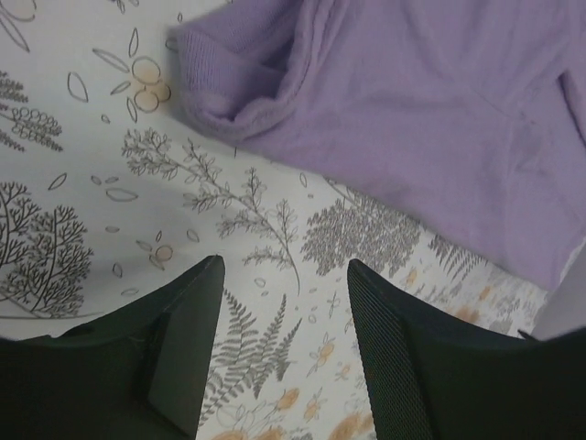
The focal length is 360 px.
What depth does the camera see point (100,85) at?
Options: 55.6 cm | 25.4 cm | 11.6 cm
11.6 cm

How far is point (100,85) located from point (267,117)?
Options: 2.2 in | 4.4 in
2.2 in

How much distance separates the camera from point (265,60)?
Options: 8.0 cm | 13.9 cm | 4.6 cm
13.9 cm

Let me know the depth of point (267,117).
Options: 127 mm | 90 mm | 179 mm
127 mm

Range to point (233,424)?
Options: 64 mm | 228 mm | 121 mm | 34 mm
228 mm

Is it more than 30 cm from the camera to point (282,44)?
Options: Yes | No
No

